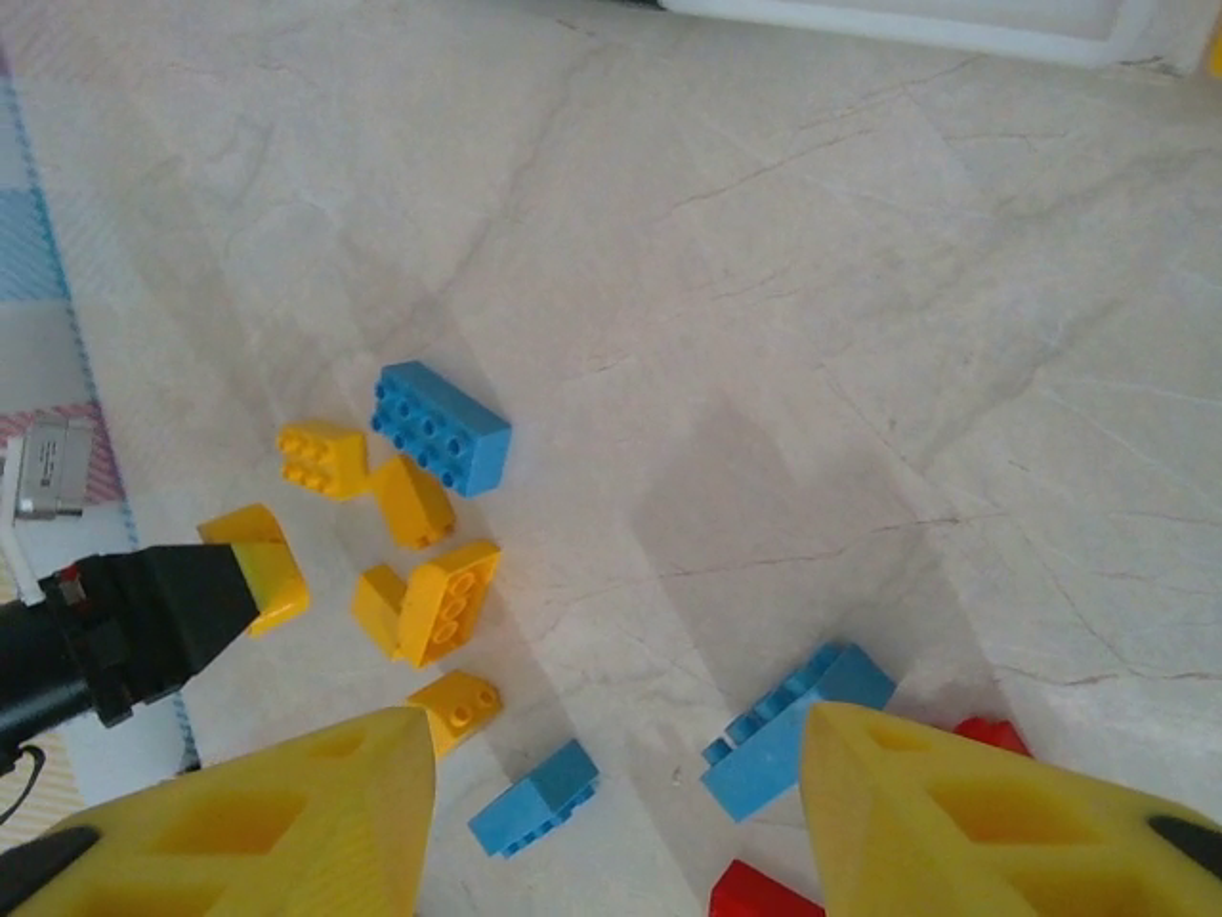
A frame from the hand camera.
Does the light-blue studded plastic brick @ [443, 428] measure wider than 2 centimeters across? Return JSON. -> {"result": true}
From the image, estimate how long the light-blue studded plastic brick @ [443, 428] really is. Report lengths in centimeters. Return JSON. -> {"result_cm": 6.7}
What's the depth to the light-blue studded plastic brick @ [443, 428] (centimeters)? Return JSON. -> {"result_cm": 30.6}
